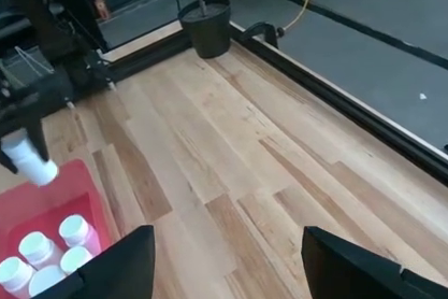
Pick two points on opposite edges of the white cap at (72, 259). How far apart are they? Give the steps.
Real span ≈ 3.5 cm
Edges: (62, 267), (87, 249)
Apparent span = √((87 − 62)² + (267 − 249)²) = 31 px
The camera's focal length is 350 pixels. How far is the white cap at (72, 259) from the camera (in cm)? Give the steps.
Depth = focal length × real span / apparent span = 350 × 3.5 / 31 = 39.5 cm
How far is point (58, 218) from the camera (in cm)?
57.8
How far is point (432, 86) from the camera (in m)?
1.764
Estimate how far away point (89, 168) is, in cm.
65.1
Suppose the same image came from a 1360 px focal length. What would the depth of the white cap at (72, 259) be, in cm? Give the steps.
Depth = focal length × real span / apparent span = 1360 × 3.5 / 31 = 153.5 cm
